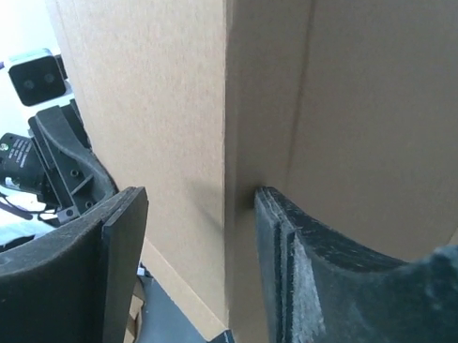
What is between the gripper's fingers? A brown cardboard-like edge
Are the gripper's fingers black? Yes, they're black.
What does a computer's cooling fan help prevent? Overheating
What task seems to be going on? The gripper seems to be handling or reaching for a brown cardboard-like object.
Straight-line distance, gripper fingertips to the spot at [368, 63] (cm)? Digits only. 8.0
